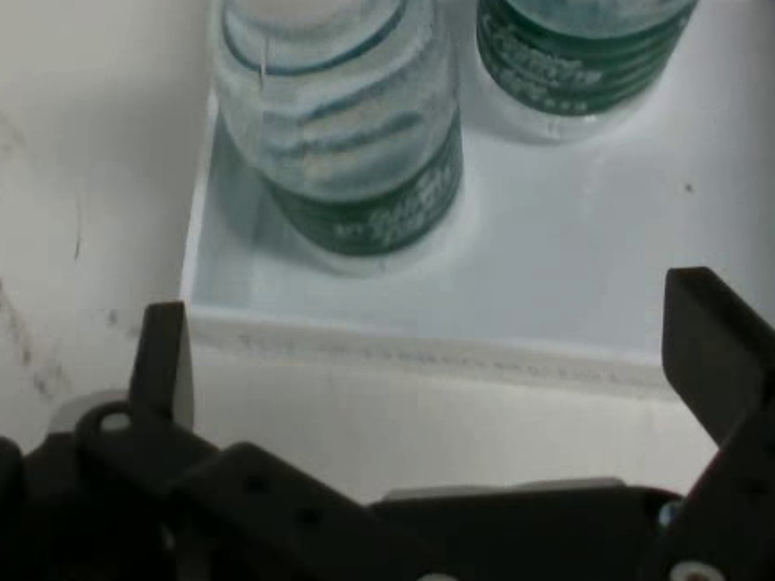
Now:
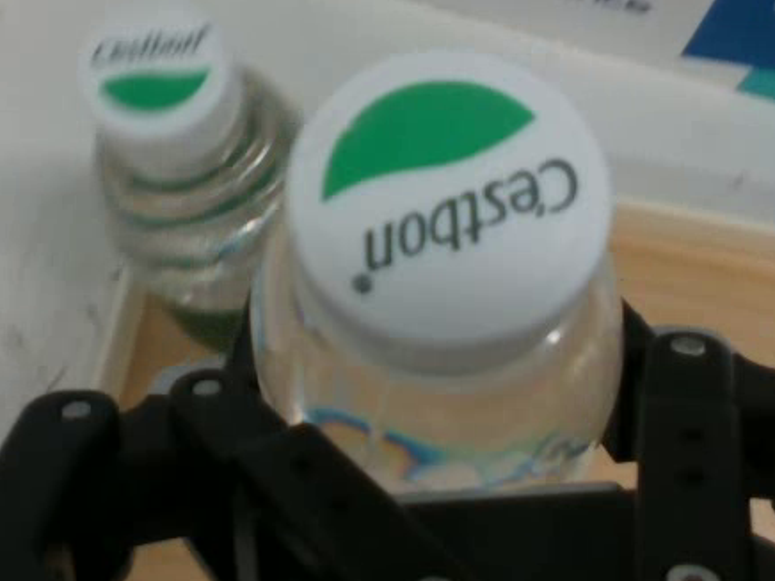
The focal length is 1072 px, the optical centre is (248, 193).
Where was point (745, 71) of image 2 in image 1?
out of view
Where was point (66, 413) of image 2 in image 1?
on the gripper
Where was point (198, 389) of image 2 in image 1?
on the gripper
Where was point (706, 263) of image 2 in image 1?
out of view
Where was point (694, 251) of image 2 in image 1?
out of view
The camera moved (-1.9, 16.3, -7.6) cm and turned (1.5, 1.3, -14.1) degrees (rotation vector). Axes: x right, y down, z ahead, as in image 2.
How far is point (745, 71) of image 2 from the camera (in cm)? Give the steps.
Same point in image 1: out of view, so can't triangulate
Estimated depth ≈ 39.6 cm
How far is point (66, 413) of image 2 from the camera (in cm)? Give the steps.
Same point in image 1: it moves with the camera, so can't triangulate
Estimated depth ≈ 14.0 cm
